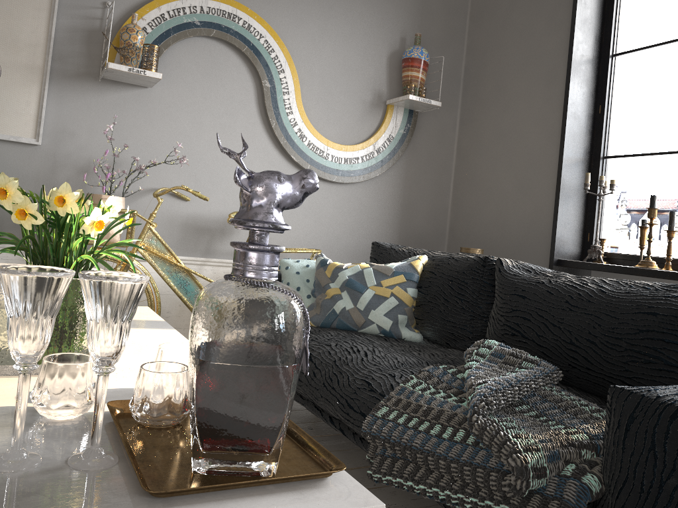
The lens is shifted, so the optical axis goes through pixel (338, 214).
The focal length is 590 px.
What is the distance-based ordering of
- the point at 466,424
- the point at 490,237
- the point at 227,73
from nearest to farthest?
the point at 466,424 → the point at 227,73 → the point at 490,237

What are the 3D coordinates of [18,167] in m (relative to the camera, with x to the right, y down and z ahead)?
(-1.56, -0.23, 2.86)

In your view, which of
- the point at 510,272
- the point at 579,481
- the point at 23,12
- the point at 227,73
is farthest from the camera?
the point at 227,73

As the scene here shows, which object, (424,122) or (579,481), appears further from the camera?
(424,122)

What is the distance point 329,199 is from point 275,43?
0.99 m

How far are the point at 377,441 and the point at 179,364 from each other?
2.59 feet

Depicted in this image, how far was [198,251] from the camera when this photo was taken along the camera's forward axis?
3285 millimetres

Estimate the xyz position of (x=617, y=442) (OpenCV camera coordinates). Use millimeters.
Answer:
(511, 419, 1075)

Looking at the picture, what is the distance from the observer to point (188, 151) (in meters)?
3.25

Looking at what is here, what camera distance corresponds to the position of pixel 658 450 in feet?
3.29

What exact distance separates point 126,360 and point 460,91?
11.3 ft

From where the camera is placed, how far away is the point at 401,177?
155 inches

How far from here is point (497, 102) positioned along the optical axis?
150 inches

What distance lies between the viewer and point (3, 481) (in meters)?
0.63

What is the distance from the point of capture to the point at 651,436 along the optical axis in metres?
1.01

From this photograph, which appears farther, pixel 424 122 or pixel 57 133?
pixel 424 122

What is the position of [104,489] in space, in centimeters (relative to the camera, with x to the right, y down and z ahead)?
(-26, 30, 64)

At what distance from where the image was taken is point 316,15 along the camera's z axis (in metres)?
3.60

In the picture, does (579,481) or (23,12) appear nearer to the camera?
(579,481)

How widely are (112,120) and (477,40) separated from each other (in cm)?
247

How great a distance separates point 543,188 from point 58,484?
3177mm

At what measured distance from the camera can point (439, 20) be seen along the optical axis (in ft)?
13.3

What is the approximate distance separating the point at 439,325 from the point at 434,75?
7.31 feet
